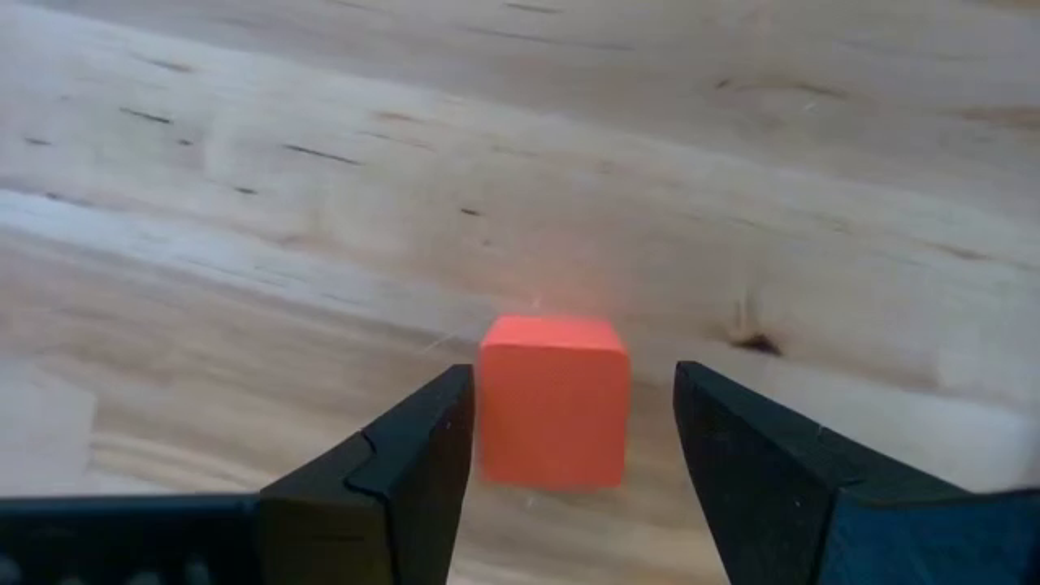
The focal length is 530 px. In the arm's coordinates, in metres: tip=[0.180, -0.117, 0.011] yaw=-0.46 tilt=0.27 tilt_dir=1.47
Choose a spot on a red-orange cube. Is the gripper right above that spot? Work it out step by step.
Red-orange cube: pixel (554, 371)
Where the gripper would land: (581, 384)
Error right in the picture ~ -0.005 m
Error up in the picture ~ 0.003 m
Picture right, in the arm's axes = (cos(yaw), sin(yaw)) = (cos(-0.46), sin(-0.46)) = (0.896, -0.444)
Picture up, in the arm's axes = (-sin(yaw), cos(yaw)) = (0.444, 0.896)
Move = error right * picture right + error up * picture up = -0.005 * (0.896, -0.444) + 0.003 * (0.444, 0.896) = (-0.003, 0.005) m
Goal = tip + move = (0.180, -0.117) + (-0.003, 0.005) = (0.177, -0.112) m
Distance to move = sqrt((-0.003)**2 + 0.005**2) = 0.006 m
Lined up (within 0.02 m)? 0.006 < 0.02, so yes
